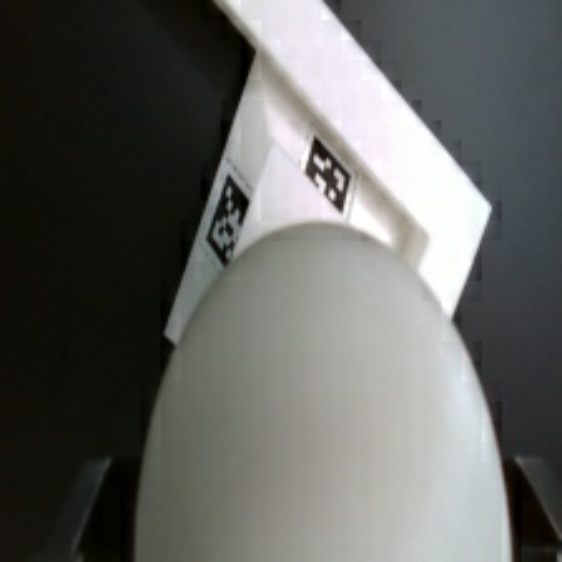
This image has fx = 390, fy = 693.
Question: The surface at x=171, y=254 is how far from the camera, in cm? No need to be exact. Tell me briefly.
Answer: 19 cm.

Question: From the camera, how far is the surface at x=63, y=292, in cm? No need to be exact. Tell me briefly.
Answer: 19 cm, roughly.

Question: Roughly how far is the surface at x=425, y=53 from the surface at x=174, y=104 in the actual scene, in cm? No need to be exact. Tell me briefly.
Answer: Approximately 12 cm.

Question: What's the range from the camera to the surface at x=450, y=176, in cm? No need to be exact. Tell me briefly.
Answer: Around 17 cm.

Question: Are the camera and the surface at x=174, y=104 more than 14 cm apart? Return a boolean.
Answer: true

